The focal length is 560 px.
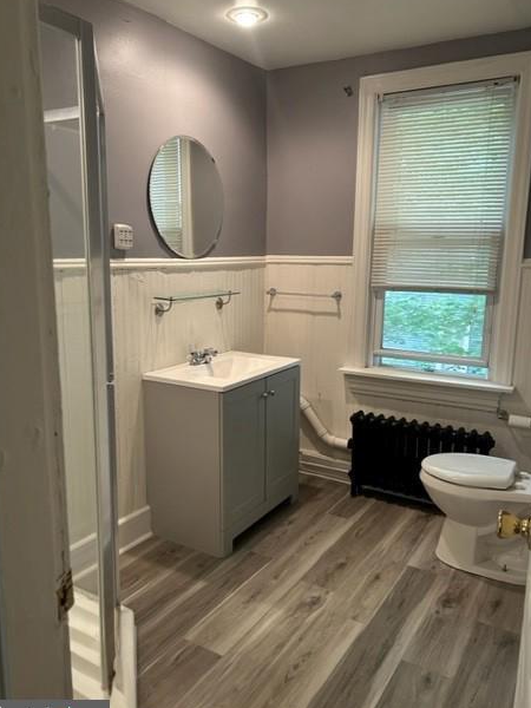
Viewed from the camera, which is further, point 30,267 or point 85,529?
point 85,529

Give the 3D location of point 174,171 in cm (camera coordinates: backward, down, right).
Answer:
(-279, -90, -45)

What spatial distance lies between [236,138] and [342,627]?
2.57 metres

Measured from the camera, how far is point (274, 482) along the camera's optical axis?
2.97 meters

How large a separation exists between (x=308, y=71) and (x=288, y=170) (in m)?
0.56

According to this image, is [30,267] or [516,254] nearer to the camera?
[30,267]

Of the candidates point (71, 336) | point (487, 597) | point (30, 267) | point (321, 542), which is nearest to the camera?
point (30, 267)

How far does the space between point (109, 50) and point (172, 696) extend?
97.8 inches

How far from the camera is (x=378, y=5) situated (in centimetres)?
247

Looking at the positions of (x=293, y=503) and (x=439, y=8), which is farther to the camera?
(x=293, y=503)

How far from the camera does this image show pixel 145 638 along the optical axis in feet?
6.77

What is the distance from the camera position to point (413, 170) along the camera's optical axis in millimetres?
3077

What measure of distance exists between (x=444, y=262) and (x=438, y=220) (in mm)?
231

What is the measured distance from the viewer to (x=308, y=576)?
2.48 meters

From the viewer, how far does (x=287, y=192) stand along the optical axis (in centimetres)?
347

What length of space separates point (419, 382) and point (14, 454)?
2795 millimetres

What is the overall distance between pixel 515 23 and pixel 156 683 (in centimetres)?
315

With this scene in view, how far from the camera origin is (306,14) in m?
2.56

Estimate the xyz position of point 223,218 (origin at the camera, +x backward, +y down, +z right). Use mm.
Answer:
(-3176, -762, -236)

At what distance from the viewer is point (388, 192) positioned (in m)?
3.17

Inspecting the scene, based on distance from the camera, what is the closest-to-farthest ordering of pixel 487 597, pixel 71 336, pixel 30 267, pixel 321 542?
pixel 30 267 < pixel 71 336 < pixel 487 597 < pixel 321 542

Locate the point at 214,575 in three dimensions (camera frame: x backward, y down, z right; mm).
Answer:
(-2484, 985, -228)

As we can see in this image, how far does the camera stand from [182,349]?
9.65 ft
